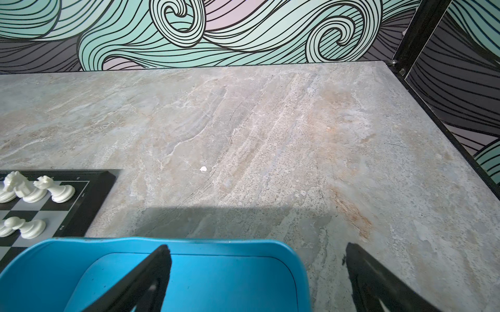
Along its own axes, the gripper should go toward the blue tray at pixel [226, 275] by 2.4 cm to the left and 6.5 cm down.
In this image, the small white plastic chessmen at pixel [63, 192] sits on the gripper's left.
The distance from the fingertips to the board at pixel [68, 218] is 19.8 cm.
In the pointing direction, the distance still to close between the jaws and the blue tray is 2.7 cm.
